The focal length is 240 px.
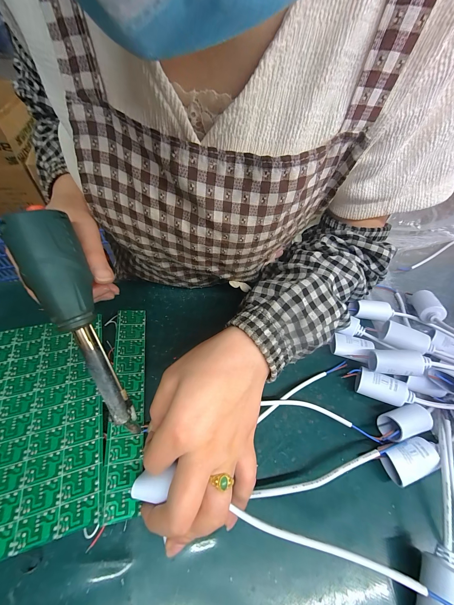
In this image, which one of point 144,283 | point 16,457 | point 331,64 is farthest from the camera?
point 144,283

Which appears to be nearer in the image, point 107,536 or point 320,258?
point 107,536

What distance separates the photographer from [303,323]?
0.641 feet

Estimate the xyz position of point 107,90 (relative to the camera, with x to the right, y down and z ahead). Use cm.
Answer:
(-8.1, -14.5, 16.1)

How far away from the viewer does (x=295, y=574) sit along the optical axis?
17.8 centimetres

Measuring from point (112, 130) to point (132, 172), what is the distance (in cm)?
3.0

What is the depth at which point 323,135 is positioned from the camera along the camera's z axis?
165mm

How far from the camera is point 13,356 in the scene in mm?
239

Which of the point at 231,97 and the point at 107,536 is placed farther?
the point at 107,536

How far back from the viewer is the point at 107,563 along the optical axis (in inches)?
6.86

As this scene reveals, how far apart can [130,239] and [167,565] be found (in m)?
0.264

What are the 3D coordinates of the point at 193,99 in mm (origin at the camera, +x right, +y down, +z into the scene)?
(-23, -139, 162)

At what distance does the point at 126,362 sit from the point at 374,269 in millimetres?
288

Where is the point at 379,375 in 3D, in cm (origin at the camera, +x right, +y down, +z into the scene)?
(15.9, 7.6, 24.7)

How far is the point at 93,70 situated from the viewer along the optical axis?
0.502 feet

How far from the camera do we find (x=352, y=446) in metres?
0.230

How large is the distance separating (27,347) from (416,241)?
518 millimetres

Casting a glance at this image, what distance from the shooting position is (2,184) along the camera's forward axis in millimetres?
1049

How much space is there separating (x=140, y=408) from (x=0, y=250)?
3.478 ft

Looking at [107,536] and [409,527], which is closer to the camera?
[107,536]

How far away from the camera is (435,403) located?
0.238 metres

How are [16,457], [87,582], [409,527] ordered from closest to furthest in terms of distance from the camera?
[87,582] → [16,457] → [409,527]

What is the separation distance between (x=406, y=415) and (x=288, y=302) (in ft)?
0.569
